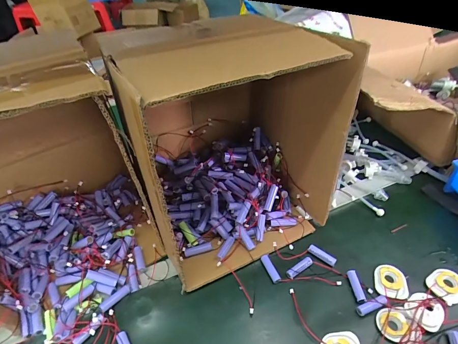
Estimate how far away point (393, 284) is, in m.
0.485
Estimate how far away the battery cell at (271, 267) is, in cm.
50.6
